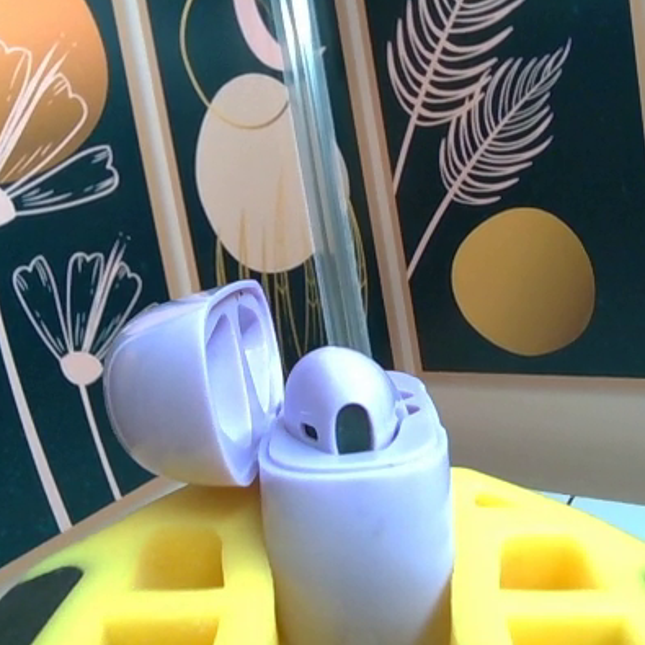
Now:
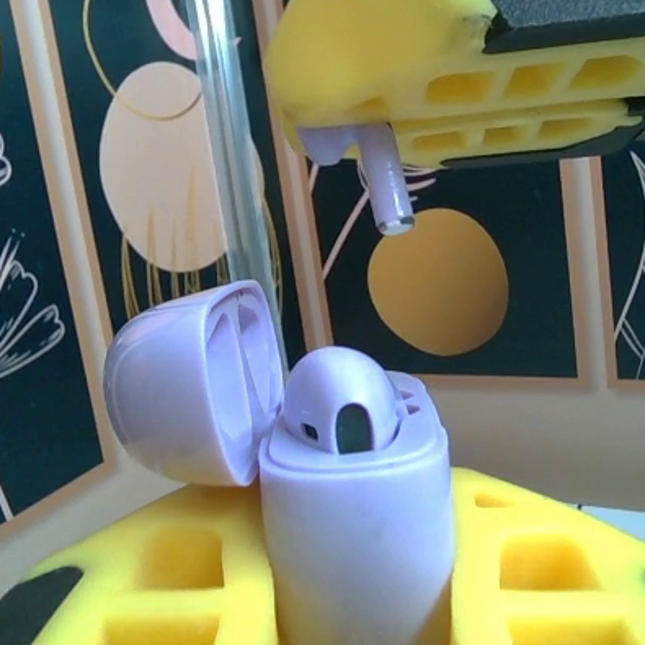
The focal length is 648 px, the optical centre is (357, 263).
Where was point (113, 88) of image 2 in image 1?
[207, 100]
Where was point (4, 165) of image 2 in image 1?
[112, 174]
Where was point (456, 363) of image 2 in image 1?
[542, 363]
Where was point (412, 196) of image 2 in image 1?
[495, 196]
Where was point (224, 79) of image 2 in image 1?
[310, 87]
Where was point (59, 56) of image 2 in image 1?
[160, 72]
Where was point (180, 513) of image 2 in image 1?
on the gripper
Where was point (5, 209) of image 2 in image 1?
[113, 214]
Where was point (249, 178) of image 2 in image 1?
[334, 182]
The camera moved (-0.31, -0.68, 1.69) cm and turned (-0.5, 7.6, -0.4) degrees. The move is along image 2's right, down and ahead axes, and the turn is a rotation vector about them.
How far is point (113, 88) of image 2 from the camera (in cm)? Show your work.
Same point in image 1: (207, 100)
Lens distortion: small
Without the rotation = (207, 100) rotated by (0.5, -7.6, 0.4) degrees = (114, 86)
Parallax in y = 86 − 88 = -2 px, too small to triangulate
Depth ≈ 69.7 cm
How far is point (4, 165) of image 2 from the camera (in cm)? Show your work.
Same point in image 1: (112, 174)
Lens distortion: small
Without the rotation = (112, 174) rotated by (0.5, -7.6, 0.4) degrees = (8, 160)
Parallax in y = 160 − 165 = -5 px, too small to triangulate
Depth ≈ 57.8 cm
